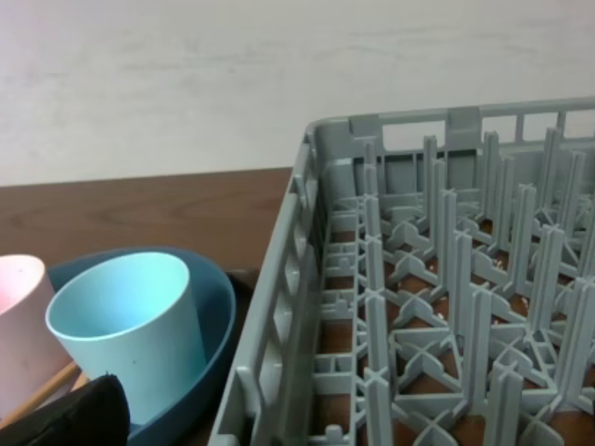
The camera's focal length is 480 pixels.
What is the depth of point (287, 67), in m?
0.550
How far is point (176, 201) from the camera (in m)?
0.564
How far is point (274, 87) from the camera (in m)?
0.562
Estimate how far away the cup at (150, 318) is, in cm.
24.5
